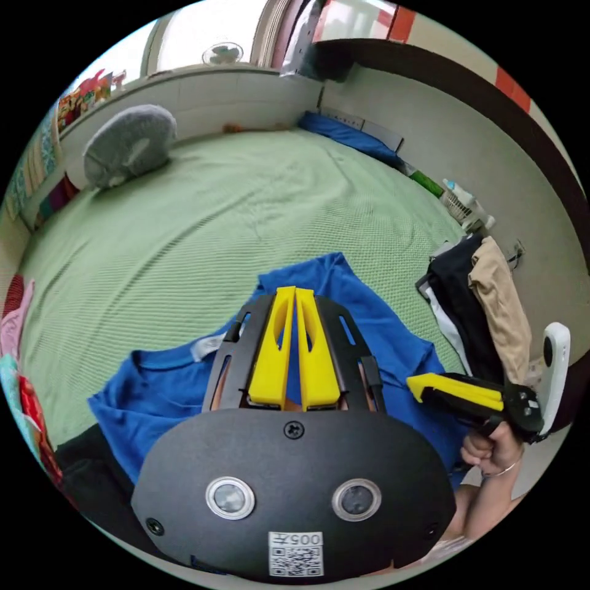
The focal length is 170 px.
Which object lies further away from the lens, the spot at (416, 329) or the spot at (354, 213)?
the spot at (354, 213)
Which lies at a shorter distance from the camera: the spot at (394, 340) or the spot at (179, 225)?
the spot at (394, 340)
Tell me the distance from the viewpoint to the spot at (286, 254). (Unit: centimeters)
~31.6 centimetres
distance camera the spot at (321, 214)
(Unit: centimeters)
~39.0 centimetres
